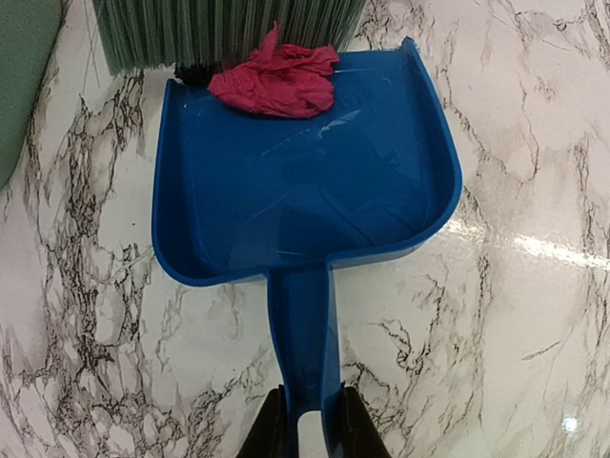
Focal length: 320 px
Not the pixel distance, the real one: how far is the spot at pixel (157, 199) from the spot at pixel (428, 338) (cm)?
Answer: approximately 13.8 cm
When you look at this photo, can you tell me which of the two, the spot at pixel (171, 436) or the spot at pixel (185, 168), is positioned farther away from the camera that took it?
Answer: the spot at pixel (171, 436)
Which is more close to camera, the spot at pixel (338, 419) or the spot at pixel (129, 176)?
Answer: the spot at pixel (338, 419)
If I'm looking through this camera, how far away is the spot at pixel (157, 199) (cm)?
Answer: approximately 11.5 cm
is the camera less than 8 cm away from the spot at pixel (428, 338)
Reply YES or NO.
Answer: NO
